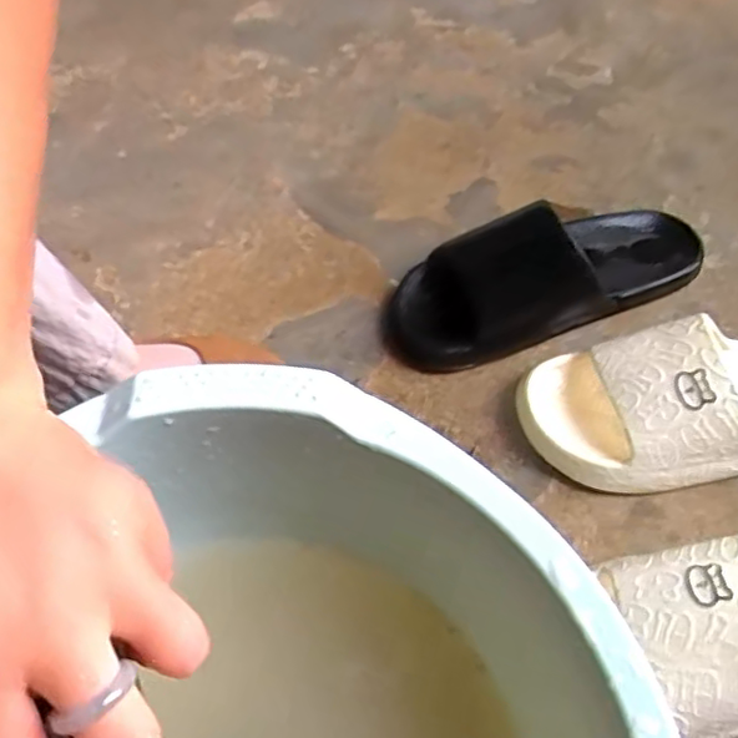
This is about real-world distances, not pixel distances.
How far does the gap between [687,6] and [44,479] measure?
0.89 m

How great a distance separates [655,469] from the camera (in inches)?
18.44

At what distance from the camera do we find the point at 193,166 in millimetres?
681

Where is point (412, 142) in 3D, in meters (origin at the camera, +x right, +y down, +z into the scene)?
(0.042, -0.219, 0.699)

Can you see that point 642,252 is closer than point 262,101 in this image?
Yes

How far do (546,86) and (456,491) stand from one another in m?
0.56

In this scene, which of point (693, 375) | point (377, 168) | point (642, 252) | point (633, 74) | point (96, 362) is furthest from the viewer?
point (633, 74)

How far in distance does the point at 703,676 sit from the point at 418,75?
61.3cm

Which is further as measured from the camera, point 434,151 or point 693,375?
point 434,151

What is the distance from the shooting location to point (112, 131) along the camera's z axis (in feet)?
2.27

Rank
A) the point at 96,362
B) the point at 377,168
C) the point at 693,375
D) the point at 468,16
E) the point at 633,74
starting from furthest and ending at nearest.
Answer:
the point at 468,16 > the point at 633,74 > the point at 377,168 > the point at 693,375 > the point at 96,362

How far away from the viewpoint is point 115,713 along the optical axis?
20.4cm

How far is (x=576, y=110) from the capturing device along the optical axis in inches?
28.47

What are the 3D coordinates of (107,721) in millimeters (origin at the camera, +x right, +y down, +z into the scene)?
(-73, 98, 202)

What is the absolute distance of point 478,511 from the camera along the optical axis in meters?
0.33

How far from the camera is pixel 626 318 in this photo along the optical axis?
572 millimetres

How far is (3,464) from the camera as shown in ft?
0.71

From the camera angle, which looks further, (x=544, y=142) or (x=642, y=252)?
(x=544, y=142)

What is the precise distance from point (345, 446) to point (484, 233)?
26.9 centimetres

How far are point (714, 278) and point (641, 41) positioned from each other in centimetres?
32.5

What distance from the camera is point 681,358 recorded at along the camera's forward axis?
0.46 meters

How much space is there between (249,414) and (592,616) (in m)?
0.17

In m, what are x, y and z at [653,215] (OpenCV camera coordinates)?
(0.238, -0.129, 0.604)
